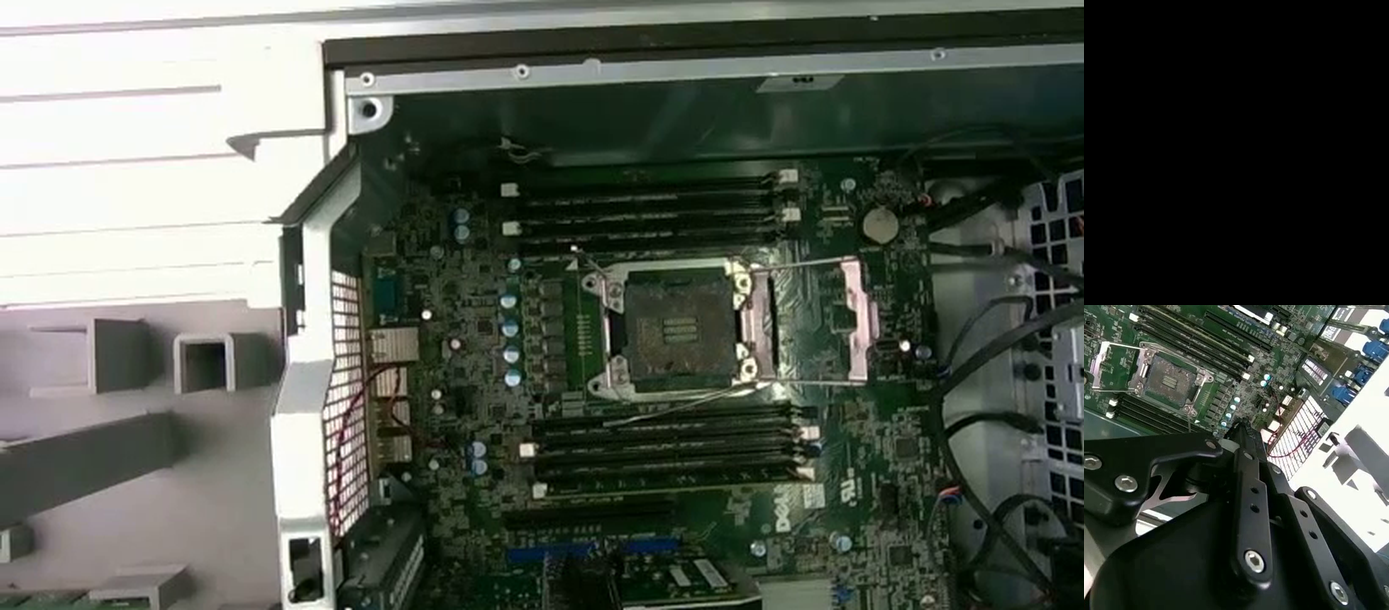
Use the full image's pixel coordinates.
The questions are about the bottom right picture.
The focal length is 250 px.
- Tell me the distance from the viewpoint to point <1310, 407>.
- 29.2 cm.
- Which object, the socket at <1166, 378> or point <1350, 483>, has more distance to the camera?
- Point <1350, 483> sits farther back.
- Tell me the depth offset from point <1146, 373> to point <1378, 546>.
- Approximately 22.2 cm.
- Compute the depth of point <1346, 356> in camera coordinates.
- About 22.2 cm.
- Out of point <1370, 327> and point <1259, 326>, which one is the farther away?
- Point <1259, 326>, I'd say.
- The socket at <1166, 378> is how far from point <1346, 356>?
- Somewhere around 22.1 cm.
- Can you measure point <1146, 373> to point <1370, 327>?
- Around 25.8 cm, point to point.
- How far do you reckon point <1310, 407> is from point <1259, 326>?
- Around 11.6 cm.
